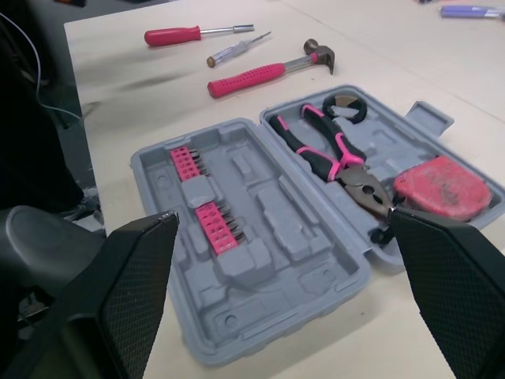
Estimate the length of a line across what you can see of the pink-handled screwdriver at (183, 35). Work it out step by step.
Physical size ≈ 17.9 cm
Endpoints: (144, 39), (253, 28)
Size in pixels = √((253 − 144)² + (39 − 28)²) = 110 px
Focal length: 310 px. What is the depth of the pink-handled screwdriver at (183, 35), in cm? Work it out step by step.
Depth = focal length × physical size ÷ size in pixels = 310 × 17.9 ÷ 110 = 50.4 cm
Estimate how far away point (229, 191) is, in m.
0.261
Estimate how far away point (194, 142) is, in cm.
30.1
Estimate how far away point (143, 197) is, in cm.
24.9
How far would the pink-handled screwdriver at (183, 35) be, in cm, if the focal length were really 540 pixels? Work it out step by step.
Depth = focal length × physical size ÷ size in pixels = 540 × 17.9 ÷ 110 = 87.9 cm
